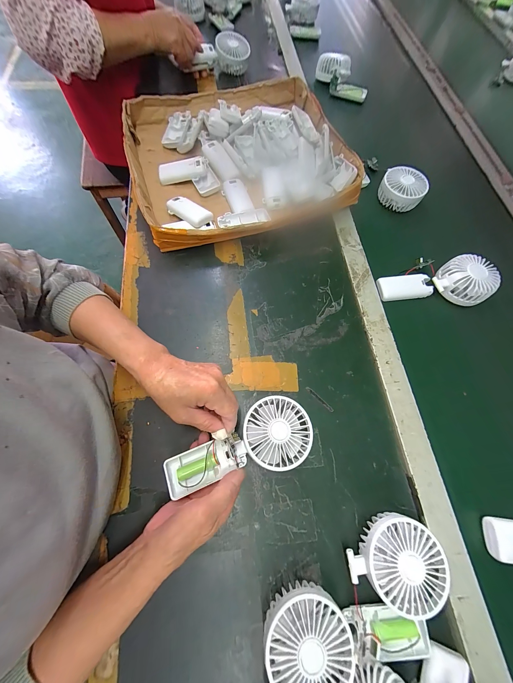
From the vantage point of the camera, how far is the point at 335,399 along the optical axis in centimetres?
36.7

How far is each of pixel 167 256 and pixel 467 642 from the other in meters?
0.65

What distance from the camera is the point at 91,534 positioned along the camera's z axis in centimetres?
24.8

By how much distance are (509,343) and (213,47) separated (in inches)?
38.92

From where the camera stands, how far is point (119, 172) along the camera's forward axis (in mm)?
722

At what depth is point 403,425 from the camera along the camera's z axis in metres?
0.35

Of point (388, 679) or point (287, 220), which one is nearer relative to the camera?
point (388, 679)

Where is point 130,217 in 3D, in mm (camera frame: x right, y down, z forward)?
(-238, -234, 458)

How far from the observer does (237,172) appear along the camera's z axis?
0.50 m

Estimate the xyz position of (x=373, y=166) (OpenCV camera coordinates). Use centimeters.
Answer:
(26.2, -39.2, 54.3)

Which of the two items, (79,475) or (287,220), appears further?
(287,220)

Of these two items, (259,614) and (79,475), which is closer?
(79,475)

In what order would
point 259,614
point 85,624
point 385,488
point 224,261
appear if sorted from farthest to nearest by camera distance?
point 224,261, point 385,488, point 259,614, point 85,624

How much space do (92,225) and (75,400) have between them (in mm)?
1487

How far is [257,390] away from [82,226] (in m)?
1.56

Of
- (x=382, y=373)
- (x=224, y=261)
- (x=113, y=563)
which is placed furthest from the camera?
(x=224, y=261)

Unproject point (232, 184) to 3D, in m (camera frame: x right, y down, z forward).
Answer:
(-0.047, -0.312, 0.482)

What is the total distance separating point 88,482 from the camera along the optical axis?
243mm

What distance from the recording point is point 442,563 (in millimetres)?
269

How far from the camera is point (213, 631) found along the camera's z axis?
267 millimetres

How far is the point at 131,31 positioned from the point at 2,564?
0.82m

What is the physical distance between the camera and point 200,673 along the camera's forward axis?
0.836ft

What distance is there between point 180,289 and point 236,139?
1.143 feet
